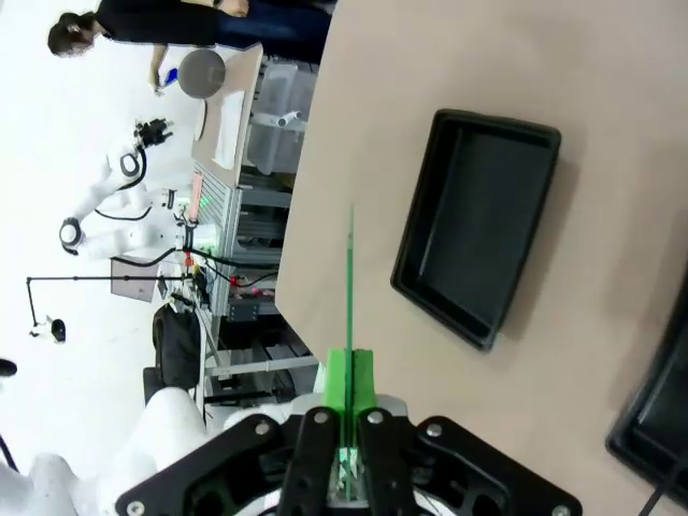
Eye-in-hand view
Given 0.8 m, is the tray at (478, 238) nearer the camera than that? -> Yep
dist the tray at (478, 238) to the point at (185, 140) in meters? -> 2.72 m
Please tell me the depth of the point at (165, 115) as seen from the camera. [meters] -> 2.44 m
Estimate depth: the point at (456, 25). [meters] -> 0.35 m
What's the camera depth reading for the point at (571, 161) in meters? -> 0.26 m
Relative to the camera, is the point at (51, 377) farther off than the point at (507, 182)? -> Yep
